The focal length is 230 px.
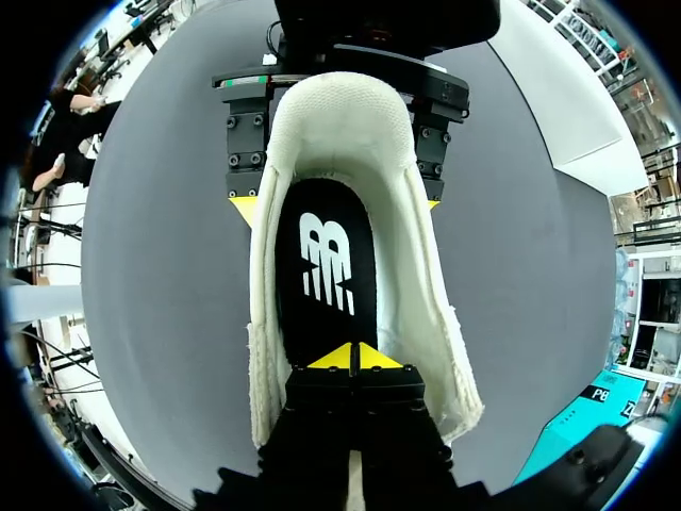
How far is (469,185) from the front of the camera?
7.10 inches

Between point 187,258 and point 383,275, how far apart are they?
158mm

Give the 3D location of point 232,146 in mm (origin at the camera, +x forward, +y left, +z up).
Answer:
(89, 62, 58)

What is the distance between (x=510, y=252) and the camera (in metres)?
0.183

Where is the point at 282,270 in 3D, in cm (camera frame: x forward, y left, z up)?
(11.4, 3.9, -0.5)

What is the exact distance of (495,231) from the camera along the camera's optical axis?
182 mm

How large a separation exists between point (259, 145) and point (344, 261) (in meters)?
0.078

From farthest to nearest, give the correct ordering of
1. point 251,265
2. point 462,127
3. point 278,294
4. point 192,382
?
1. point 462,127
2. point 192,382
3. point 278,294
4. point 251,265

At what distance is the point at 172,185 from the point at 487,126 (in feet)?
1.101

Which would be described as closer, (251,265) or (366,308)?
(251,265)

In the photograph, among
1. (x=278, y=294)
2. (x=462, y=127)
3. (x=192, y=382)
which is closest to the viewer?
(x=278, y=294)

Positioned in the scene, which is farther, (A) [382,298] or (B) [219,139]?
(B) [219,139]

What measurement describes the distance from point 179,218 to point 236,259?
7.3 centimetres

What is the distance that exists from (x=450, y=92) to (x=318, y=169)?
0.080 m

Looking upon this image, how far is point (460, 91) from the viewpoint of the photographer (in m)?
0.080

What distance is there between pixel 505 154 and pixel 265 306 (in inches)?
10.60

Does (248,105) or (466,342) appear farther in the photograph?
(466,342)

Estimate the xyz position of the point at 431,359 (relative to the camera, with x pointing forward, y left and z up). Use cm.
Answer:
(8.1, -3.0, -3.9)

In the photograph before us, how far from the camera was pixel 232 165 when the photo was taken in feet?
0.302

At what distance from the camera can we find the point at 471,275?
17.6 centimetres

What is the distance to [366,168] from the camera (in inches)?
3.51

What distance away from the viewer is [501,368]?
0.178m

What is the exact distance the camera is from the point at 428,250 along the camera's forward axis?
0.080 meters
